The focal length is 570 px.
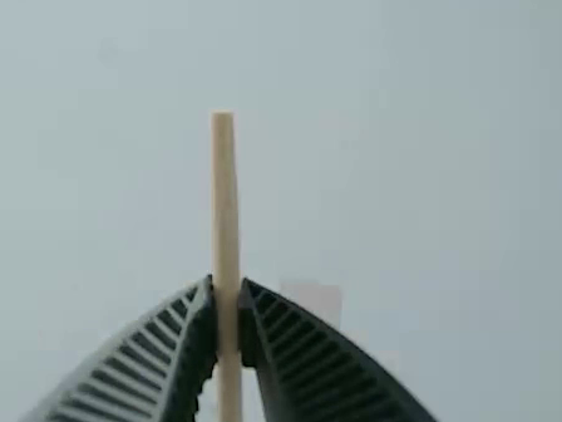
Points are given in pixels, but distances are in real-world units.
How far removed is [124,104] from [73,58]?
52mm

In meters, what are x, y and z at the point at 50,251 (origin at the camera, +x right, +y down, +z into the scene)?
(-0.163, 0.029, 0.403)

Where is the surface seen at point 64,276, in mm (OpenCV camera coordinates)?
(-153, 46, 402)

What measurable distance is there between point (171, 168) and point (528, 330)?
0.29 metres

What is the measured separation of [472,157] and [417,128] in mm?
48

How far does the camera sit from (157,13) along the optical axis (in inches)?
16.12

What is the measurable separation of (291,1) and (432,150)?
154 millimetres

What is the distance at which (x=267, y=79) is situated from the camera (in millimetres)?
420

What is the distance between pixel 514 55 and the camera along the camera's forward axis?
43.2 centimetres

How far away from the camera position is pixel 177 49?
41.0 cm

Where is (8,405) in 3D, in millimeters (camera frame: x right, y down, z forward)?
(-185, 131, 391)

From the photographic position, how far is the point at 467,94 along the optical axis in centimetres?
43.2

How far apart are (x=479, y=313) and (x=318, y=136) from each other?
18.0 centimetres

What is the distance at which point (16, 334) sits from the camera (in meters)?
0.40

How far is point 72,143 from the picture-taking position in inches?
15.86

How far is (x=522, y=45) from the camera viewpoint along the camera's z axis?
0.43 metres

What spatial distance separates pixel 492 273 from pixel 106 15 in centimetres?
34.3

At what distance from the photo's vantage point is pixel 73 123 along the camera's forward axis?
1.324ft
